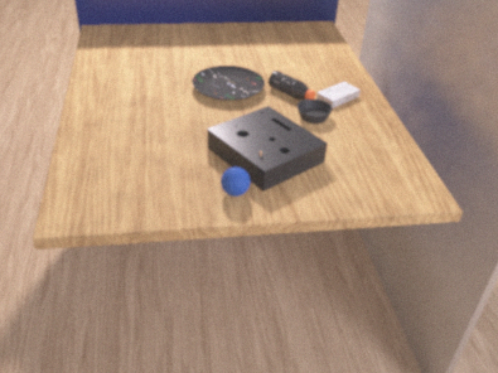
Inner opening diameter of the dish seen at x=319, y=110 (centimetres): 8.8 cm
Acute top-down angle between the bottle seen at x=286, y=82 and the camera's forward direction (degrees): 49°
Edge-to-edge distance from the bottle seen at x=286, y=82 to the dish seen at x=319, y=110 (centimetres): 1.1 cm
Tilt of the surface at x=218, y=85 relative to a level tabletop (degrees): 0°
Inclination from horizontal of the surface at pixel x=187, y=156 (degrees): 0°
